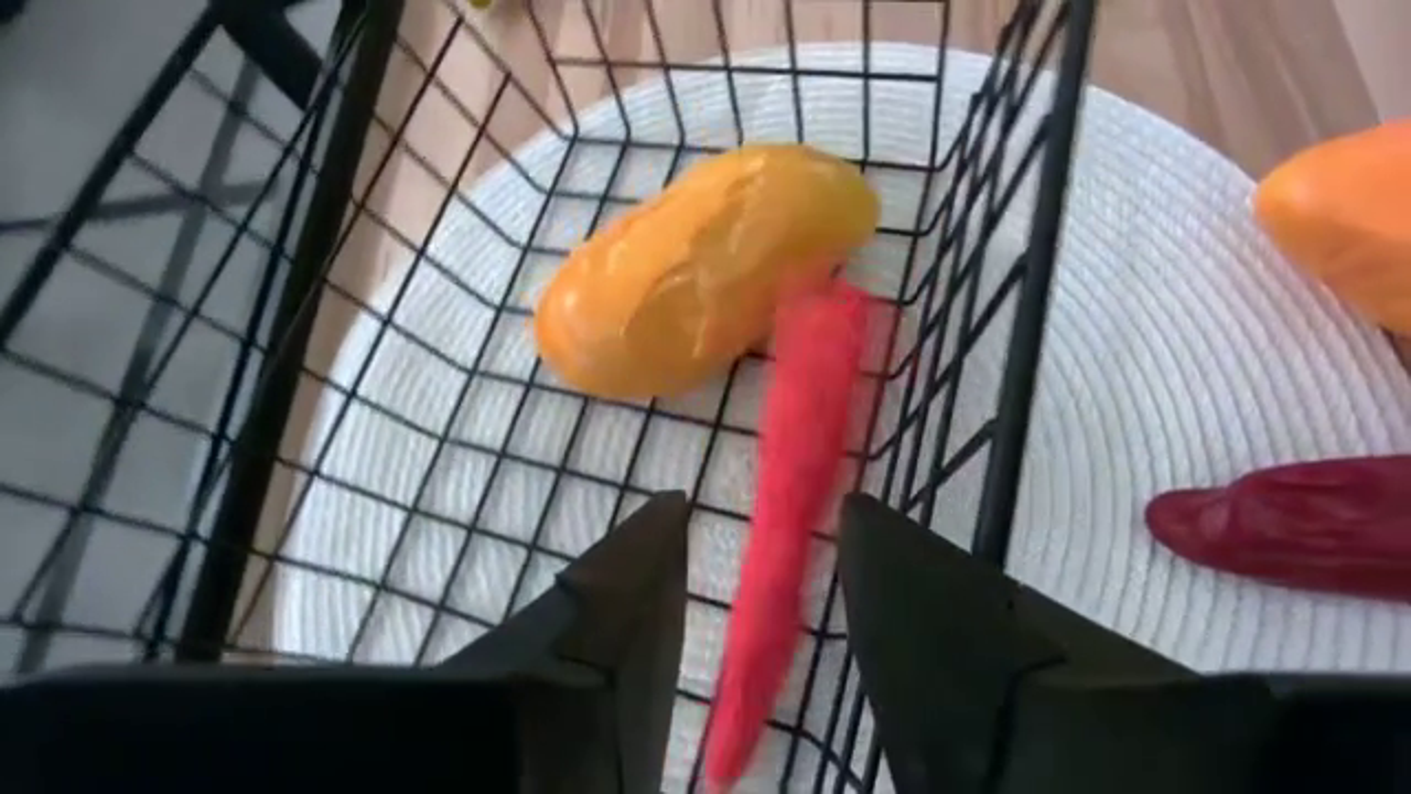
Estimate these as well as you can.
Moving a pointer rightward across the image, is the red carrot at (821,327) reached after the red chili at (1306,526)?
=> no
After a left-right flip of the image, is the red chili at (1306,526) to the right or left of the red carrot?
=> left
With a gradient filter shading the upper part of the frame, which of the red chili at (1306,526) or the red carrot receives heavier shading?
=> the red carrot
